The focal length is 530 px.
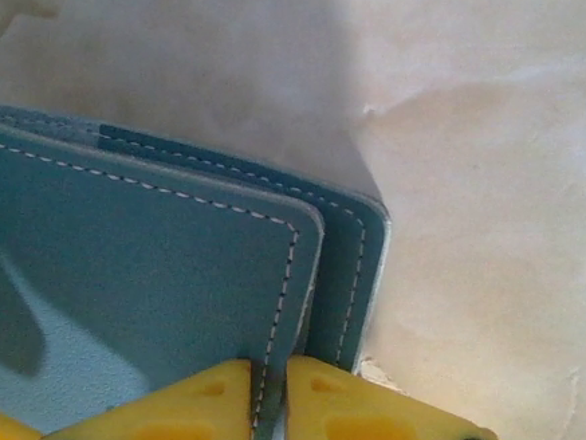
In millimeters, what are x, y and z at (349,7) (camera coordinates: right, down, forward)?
(8, -32, 78)

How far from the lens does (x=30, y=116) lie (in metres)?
0.102

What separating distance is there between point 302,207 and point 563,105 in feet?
0.122

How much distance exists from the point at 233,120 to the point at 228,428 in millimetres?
53

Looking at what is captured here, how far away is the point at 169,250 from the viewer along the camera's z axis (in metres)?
0.088

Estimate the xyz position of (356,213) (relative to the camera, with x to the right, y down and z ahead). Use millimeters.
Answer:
(10, -1, 84)

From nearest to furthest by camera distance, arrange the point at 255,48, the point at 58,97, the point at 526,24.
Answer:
the point at 526,24
the point at 255,48
the point at 58,97

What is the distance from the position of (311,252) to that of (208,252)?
17 millimetres

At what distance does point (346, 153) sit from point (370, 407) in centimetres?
3.8

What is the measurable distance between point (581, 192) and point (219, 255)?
0.171 ft

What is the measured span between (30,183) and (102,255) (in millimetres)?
19

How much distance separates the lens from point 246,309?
0.086 m

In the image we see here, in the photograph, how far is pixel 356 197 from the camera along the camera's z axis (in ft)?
0.276

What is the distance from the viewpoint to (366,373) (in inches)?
3.72

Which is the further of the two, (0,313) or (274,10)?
(0,313)

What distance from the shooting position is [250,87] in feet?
0.302

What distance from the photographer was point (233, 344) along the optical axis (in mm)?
89

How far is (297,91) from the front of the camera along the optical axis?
87 mm

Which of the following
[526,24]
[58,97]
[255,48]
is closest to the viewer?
[526,24]

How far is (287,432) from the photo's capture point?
0.071 m

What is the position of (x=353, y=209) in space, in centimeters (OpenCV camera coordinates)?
(0.9, -0.2, 8.5)

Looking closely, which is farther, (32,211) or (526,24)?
(32,211)

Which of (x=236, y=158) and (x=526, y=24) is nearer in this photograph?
(x=526, y=24)
